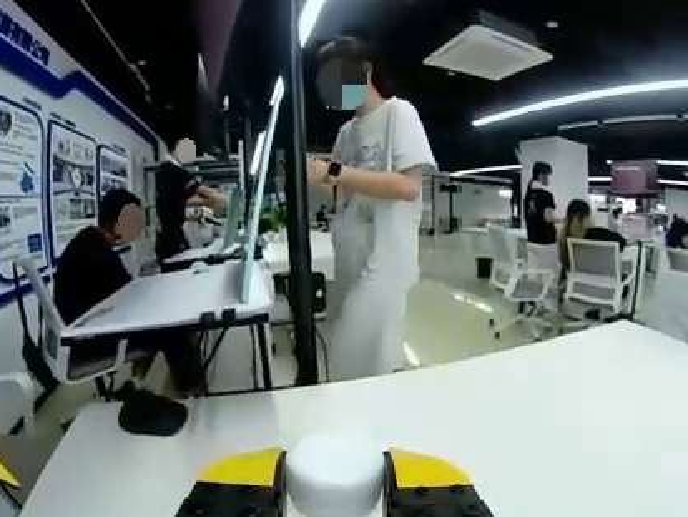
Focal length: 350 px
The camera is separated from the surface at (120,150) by 3.44 metres.
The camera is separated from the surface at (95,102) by 2.62 metres.
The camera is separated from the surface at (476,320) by 3.14 metres.
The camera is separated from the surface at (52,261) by 1.90 metres.
